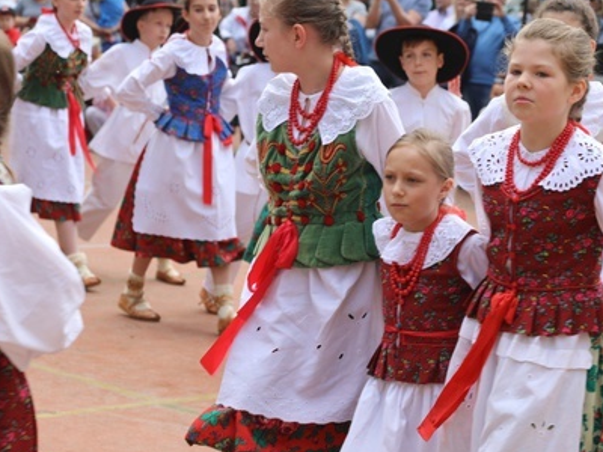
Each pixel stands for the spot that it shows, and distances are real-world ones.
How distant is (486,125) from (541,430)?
1.79m

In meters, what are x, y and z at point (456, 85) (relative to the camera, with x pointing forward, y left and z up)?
(10.26, -1.06, 0.96)

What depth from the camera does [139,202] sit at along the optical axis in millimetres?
8975

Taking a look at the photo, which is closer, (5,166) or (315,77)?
(5,166)

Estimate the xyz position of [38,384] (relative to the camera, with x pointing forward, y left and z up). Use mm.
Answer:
(7209, 1238, -748)

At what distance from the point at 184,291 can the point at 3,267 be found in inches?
252

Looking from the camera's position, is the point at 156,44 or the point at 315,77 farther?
the point at 156,44

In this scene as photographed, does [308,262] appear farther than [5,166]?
Yes

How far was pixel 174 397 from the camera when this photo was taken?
7.17 meters

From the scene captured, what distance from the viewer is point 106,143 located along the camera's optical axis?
998 cm

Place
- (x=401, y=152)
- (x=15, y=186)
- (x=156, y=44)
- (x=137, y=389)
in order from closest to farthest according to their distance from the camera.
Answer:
(x=15, y=186) → (x=401, y=152) → (x=137, y=389) → (x=156, y=44)

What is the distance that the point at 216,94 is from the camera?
8.98m

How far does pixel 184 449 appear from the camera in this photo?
6.30 m

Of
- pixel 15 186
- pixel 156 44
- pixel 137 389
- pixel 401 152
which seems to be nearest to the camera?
pixel 15 186

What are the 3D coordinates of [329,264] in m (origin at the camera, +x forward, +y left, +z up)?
(4.64, -0.09, -0.12)

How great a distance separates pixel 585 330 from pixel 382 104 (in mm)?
994

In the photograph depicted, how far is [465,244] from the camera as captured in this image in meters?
4.54

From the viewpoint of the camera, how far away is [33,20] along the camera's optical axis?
17152 mm

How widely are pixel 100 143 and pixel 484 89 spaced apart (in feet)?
24.0

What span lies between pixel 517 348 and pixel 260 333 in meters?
0.86

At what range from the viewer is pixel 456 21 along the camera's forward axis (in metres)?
16.3

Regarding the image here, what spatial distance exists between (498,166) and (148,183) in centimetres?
473

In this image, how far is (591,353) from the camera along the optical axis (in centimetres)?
426
